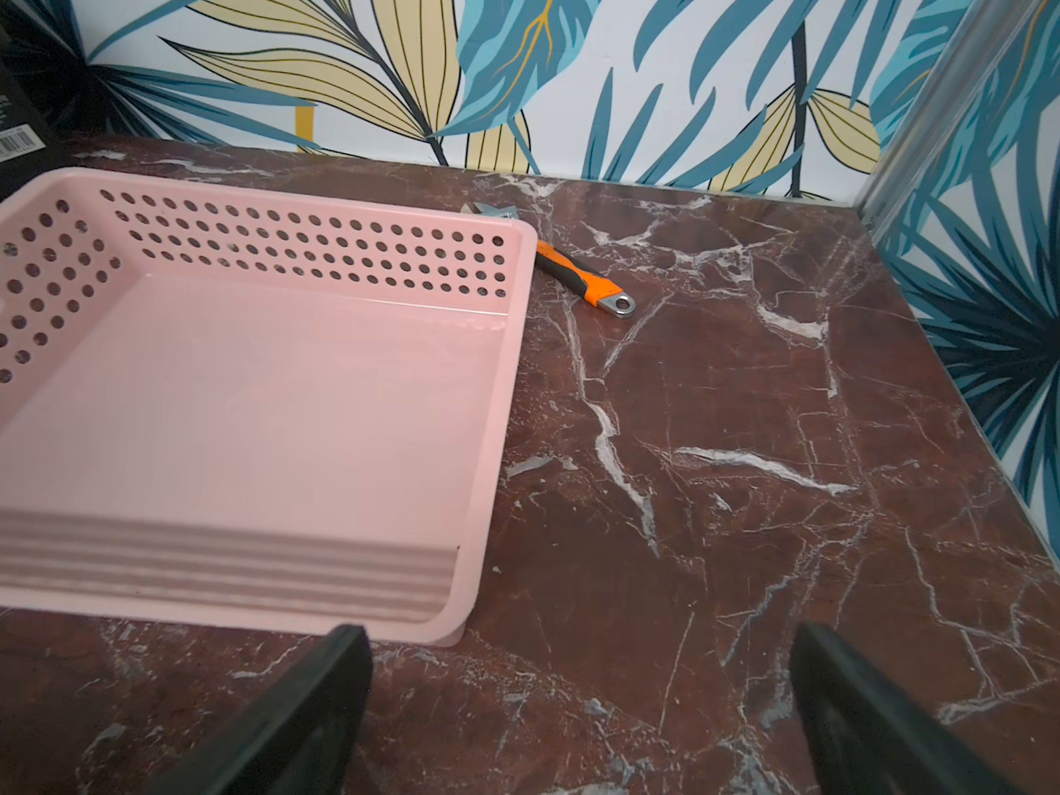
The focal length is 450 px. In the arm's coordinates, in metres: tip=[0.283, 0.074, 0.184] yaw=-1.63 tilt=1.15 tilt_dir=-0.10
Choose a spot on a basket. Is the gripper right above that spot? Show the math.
Basket: pixel (518, 276)
Spot straight below the gripper: (550, 725)
Error right in the image ≈ -0.034 m
Error up in the image ≈ 0.216 m
Image right, in the arm's axes = (cos(yaw), sin(yaw)) = (cos(-1.63), sin(-1.63)) = (-0.059, -0.998)
Image up, in the arm's axes = (-sin(yaw), cos(yaw)) = (0.998, -0.059)
Move = error right × image right + error up × image up = -0.034 × (-0.059, -0.998) + 0.216 × (0.998, -0.059) = (0.218, 0.021) m
New position = tip + move = (0.283, 0.074) + (0.218, 0.021) = (0.501, 0.095) m
Distance to move = √(0.218² + 0.021²) = 0.219 m
Lined up (within 0.02 m)? 0.219 ≥ 0.02, so no
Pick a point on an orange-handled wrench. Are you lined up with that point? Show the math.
Orange-handled wrench: pixel (584, 283)
Spot straight below the gripper: (550, 725)
Error right in the image ≈ 0.015 m
Error up in the image ≈ 0.298 m
Image right, in the arm's axes = (cos(yaw), sin(yaw)) = (cos(-1.63), sin(-1.63)) = (-0.059, -0.998)
Image up, in the arm's axes = (-sin(yaw), cos(yaw)) = (0.998, -0.059)
Move = error right × image right + error up × image up = 0.015 × (-0.059, -0.998) + 0.298 × (0.998, -0.059) = (0.297, -0.033) m
New position = tip + move = (0.283, 0.074) + (0.297, -0.033) = (0.580, 0.041) m
Distance to move = √(0.297² + (-0.033)²) = 0.299 m
Lined up (within 0.02 m)? 0.299 ≥ 0.02, so no
